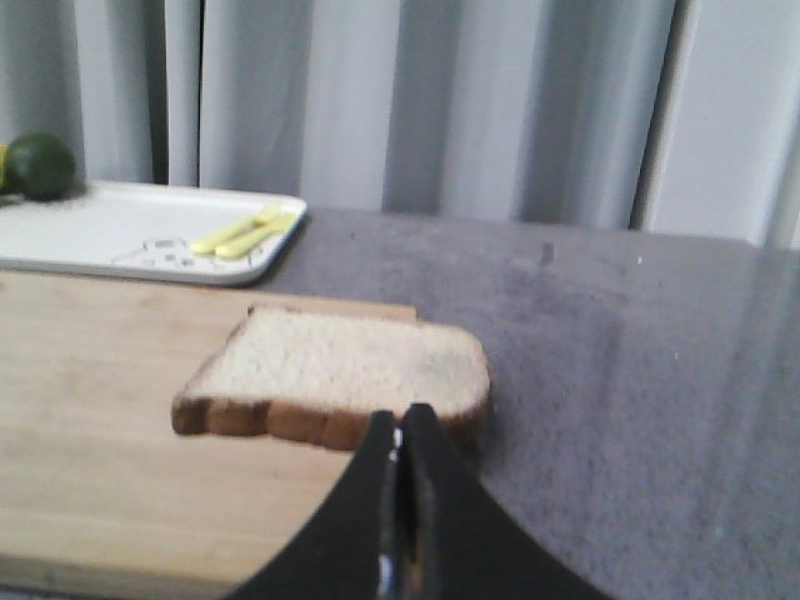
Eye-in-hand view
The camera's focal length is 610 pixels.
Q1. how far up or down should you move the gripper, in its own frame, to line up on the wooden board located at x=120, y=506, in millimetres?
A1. Should be 85 millimetres down.

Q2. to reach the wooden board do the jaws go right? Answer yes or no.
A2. No

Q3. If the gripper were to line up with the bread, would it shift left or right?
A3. Left, I think.

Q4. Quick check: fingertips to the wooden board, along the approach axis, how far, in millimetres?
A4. 86 millimetres more.

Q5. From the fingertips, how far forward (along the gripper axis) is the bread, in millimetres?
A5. About 160 millimetres.

